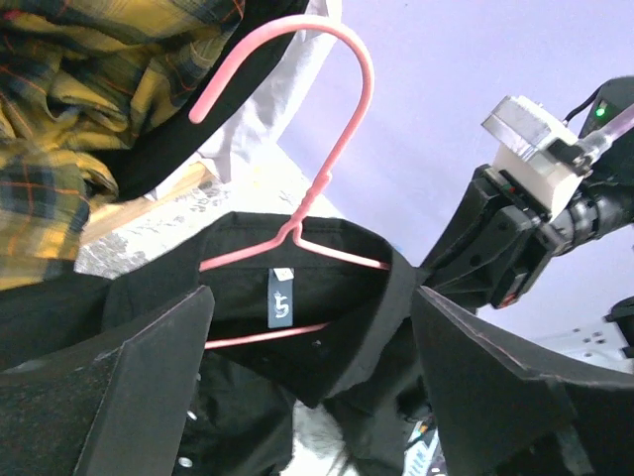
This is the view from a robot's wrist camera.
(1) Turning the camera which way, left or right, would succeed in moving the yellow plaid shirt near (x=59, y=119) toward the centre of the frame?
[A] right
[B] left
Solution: [B]
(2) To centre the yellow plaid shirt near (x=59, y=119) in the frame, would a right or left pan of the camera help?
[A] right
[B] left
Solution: [B]
